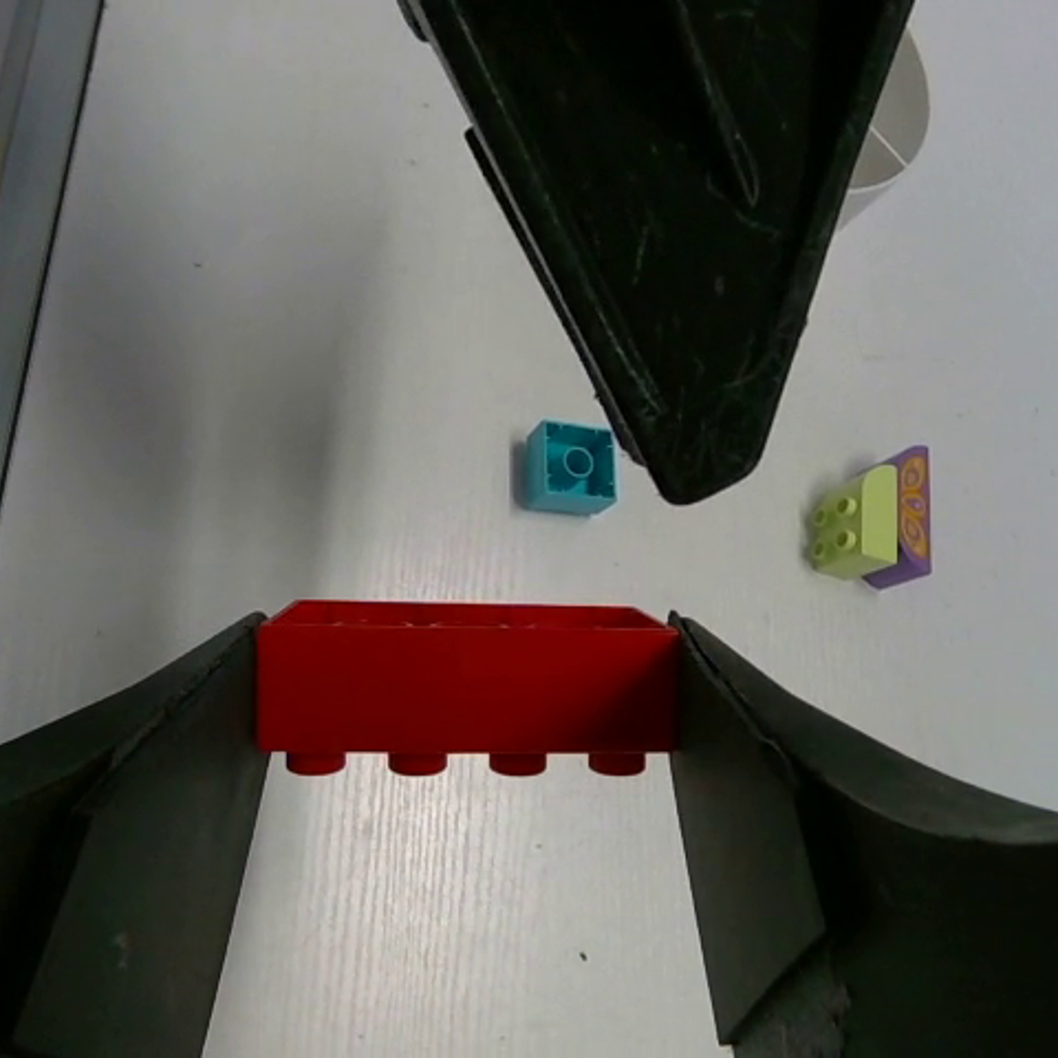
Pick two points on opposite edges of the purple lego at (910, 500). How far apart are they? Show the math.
Real size: about 6.6 cm
Edges: (896, 585), (919, 446)
Apparent size = sqrt((919 - 896)^2 + (585 - 446)^2) = 141 px
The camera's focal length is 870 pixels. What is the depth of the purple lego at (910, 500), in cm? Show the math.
Depth = focal length * real size / apparent size = 870 * 6.6 / 141 = 40.7 cm
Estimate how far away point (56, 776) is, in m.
0.080
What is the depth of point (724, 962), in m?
0.108
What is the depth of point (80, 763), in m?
0.084
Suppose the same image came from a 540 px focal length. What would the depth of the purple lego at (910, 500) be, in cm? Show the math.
Depth = focal length * real size / apparent size = 540 * 6.6 / 141 = 25.3 cm
